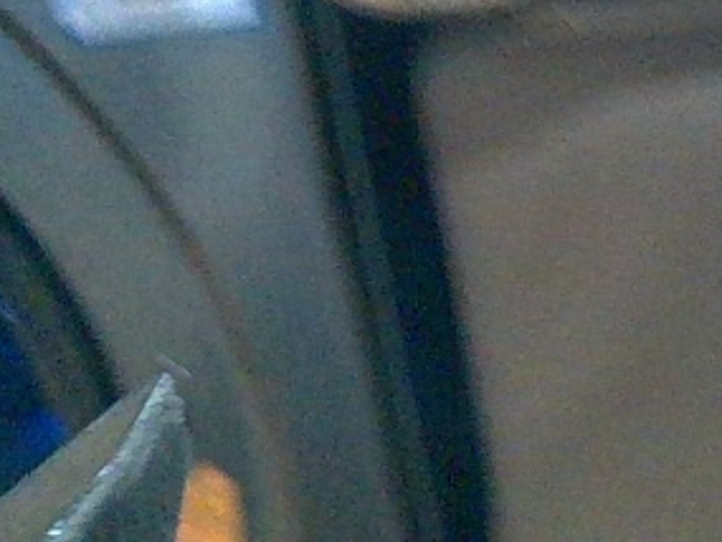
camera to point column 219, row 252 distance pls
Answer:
Around 35.8 cm.
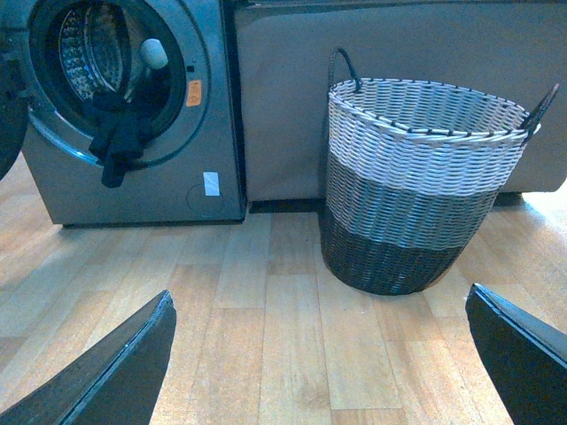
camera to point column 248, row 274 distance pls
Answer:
Around 93.9 cm.
